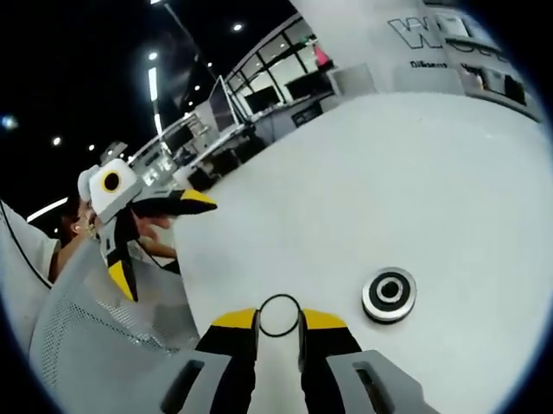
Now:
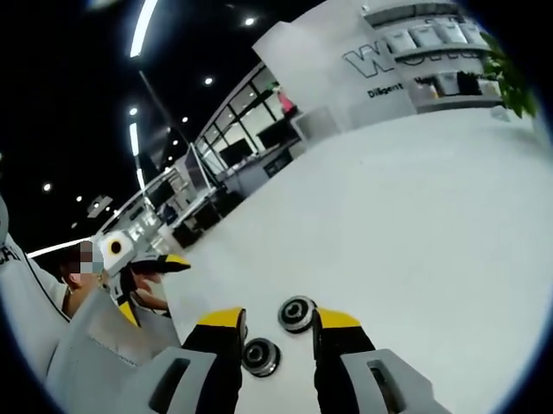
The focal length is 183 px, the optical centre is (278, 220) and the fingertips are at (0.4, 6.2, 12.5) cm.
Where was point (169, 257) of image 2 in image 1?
[186, 193]
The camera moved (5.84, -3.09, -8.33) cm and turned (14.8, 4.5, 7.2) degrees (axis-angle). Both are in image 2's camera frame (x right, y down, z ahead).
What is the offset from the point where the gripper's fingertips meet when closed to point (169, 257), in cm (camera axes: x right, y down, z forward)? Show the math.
Same point in image 1: (186, 193)
Lens distortion: too large to triangulate
Depth ≈ 27.2 cm
Right of the camera ≈ -18.9 cm
Down from the camera ≈ 6.4 cm
From the fingertips = (right, down, depth) - fingertips = (-18.9, 6.4, 27.2) - (0.4, 6.2, 12.5) = (-19.3, 0.2, 14.7) cm
Between the fingers? no
